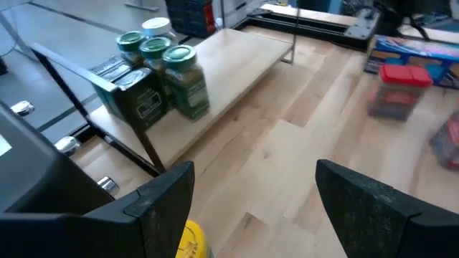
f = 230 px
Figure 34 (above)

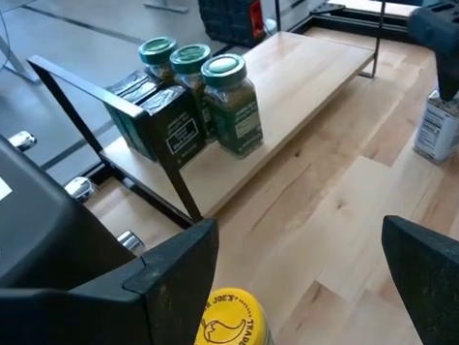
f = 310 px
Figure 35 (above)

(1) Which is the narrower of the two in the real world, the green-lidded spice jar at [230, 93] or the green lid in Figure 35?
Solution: green lid
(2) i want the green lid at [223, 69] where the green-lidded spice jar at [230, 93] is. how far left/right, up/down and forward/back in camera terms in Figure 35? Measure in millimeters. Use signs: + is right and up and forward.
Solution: (6, -21, 9)
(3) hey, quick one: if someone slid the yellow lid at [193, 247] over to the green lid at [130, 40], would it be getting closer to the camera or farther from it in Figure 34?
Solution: farther
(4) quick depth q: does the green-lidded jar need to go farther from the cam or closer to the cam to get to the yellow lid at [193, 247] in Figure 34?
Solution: closer
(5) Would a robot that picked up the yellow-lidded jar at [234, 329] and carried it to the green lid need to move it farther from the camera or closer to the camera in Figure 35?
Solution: farther
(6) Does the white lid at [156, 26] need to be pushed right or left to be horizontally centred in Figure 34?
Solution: right
